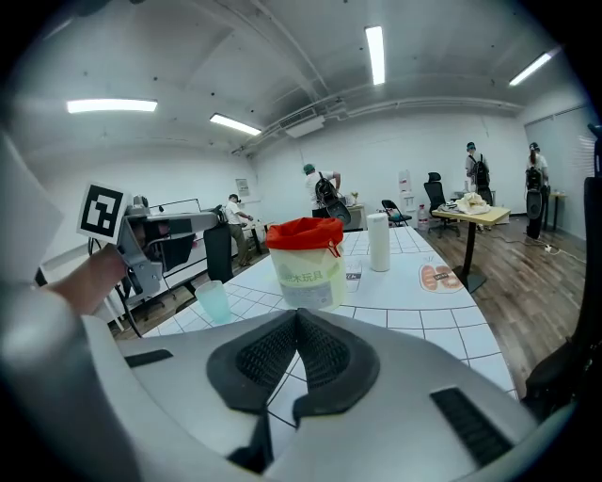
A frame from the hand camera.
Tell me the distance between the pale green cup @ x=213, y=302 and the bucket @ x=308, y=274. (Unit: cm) 25.4 cm
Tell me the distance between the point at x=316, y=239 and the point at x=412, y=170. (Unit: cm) 367.4 cm
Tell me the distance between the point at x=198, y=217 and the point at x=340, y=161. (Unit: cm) 379.0 cm
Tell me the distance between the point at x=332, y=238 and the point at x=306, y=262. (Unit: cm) 6.9 cm
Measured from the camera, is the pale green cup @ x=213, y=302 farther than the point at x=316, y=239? yes
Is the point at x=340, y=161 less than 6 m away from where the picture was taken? yes
